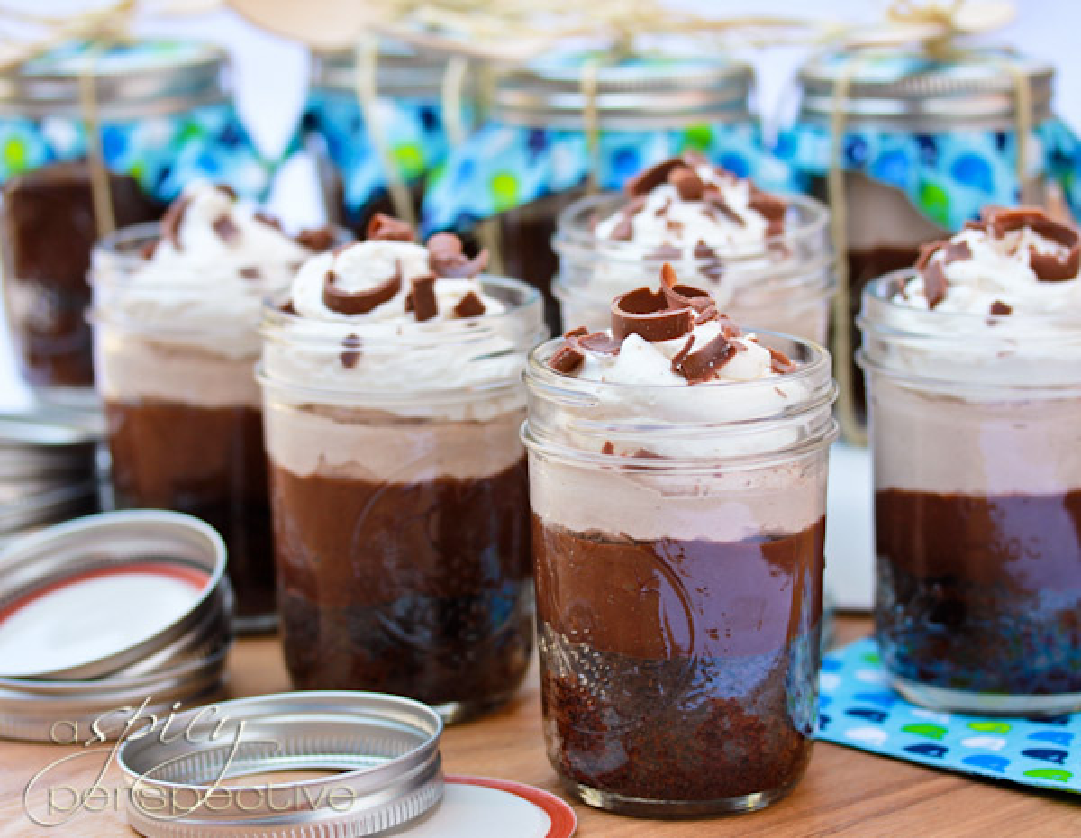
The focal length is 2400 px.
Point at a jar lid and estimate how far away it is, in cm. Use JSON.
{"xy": [626, 92], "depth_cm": 67.8}
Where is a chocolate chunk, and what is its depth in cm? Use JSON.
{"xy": [649, 316], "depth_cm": 52.0}
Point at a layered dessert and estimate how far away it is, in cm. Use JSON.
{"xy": [678, 552], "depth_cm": 51.3}
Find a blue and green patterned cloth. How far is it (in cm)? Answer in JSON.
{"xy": [568, 166], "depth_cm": 68.4}
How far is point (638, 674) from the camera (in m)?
0.523
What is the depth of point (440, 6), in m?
0.765
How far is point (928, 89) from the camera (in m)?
0.662
